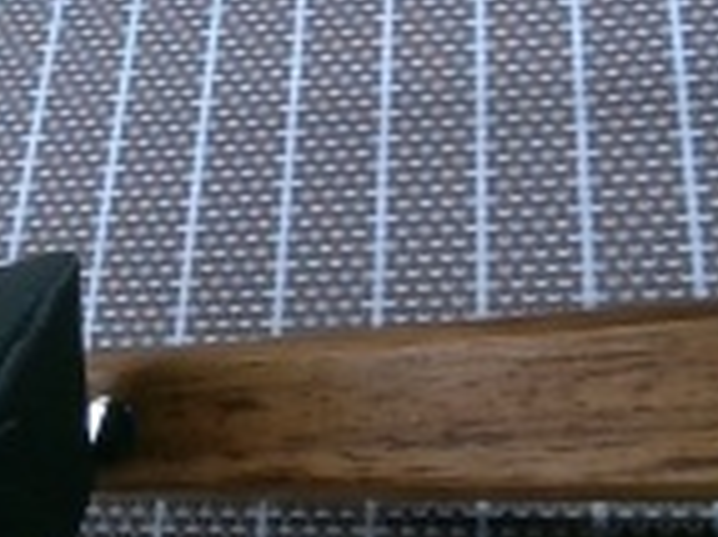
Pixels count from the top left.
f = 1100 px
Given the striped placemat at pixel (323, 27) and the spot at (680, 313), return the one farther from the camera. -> striped placemat at pixel (323, 27)
